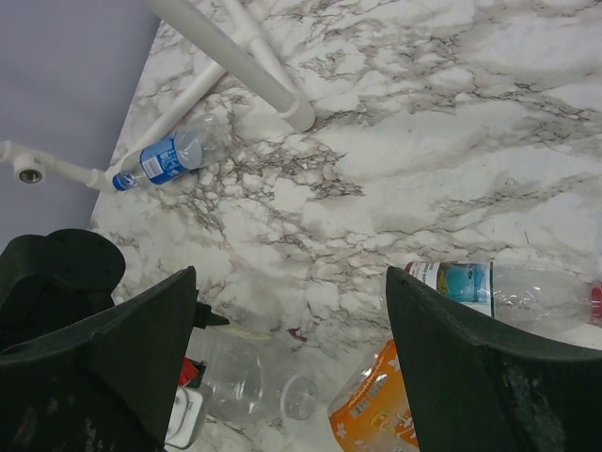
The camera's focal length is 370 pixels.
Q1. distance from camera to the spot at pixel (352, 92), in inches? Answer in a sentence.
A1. The distance between the lens and the spot at pixel (352, 92) is 17.4 in.

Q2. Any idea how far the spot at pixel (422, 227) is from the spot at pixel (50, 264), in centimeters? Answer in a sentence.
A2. The distance from the spot at pixel (422, 227) to the spot at pixel (50, 264) is 30.8 cm.

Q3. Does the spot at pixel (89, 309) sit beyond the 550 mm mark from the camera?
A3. no

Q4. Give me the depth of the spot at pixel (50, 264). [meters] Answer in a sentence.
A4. The distance between the lens and the spot at pixel (50, 264) is 0.236 m.

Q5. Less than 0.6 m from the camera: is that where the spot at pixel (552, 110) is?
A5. yes

